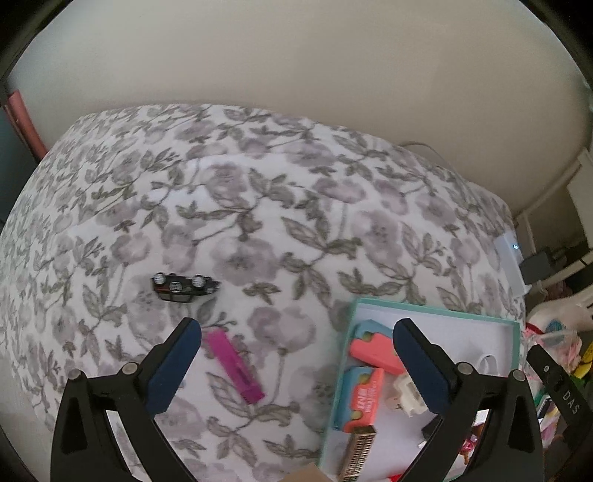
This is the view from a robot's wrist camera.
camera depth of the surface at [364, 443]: 0.14 meters.
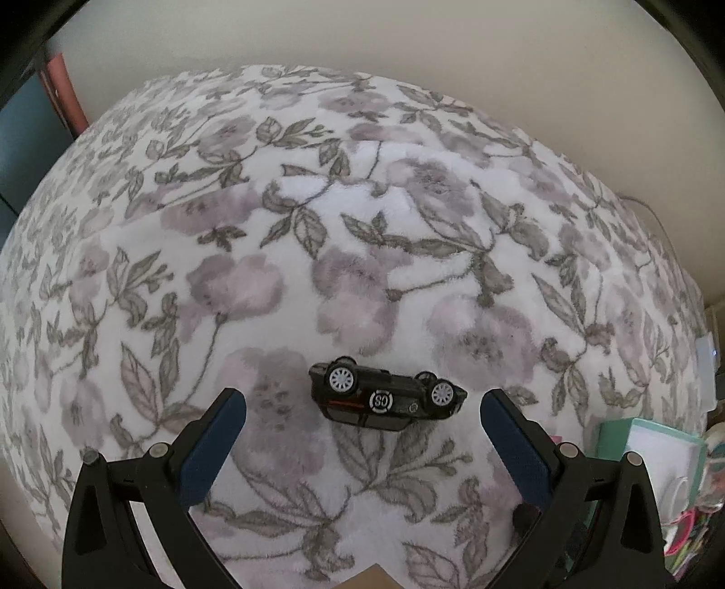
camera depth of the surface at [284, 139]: 0.21 meters.
